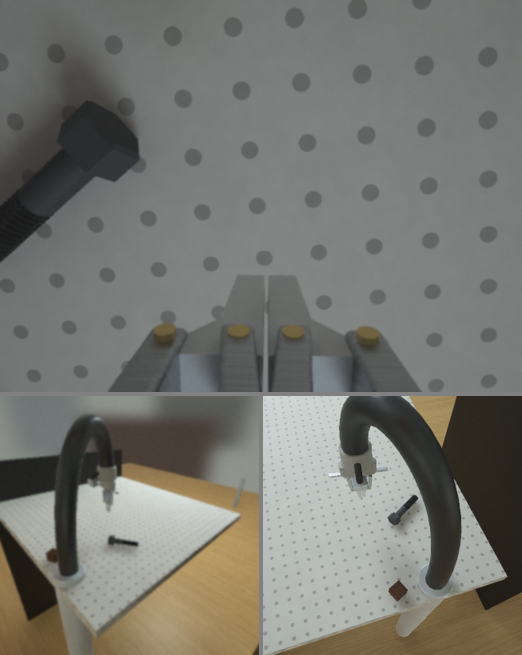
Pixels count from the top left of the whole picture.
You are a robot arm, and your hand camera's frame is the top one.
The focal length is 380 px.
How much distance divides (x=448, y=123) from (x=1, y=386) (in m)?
0.29

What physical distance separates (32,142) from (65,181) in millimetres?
41

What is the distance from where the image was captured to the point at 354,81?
0.19 meters

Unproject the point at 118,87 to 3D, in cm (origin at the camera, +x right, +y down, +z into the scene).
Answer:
(-7.1, -5.4, 19.1)

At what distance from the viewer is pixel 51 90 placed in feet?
0.63

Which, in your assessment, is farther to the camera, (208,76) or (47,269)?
(47,269)

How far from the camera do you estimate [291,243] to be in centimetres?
20.5

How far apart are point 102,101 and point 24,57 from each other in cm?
4.3

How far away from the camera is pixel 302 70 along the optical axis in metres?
0.18

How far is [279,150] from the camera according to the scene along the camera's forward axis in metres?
0.19

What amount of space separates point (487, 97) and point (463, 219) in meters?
0.06

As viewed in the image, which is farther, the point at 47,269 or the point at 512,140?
the point at 47,269

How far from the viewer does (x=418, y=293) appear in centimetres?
20.8

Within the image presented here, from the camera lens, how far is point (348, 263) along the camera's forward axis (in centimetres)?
20.6

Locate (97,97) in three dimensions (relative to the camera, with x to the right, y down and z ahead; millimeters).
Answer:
(-82, -49, 192)

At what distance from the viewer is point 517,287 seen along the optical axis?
0.20m

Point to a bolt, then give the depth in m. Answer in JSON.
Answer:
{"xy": [64, 175], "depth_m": 0.176}
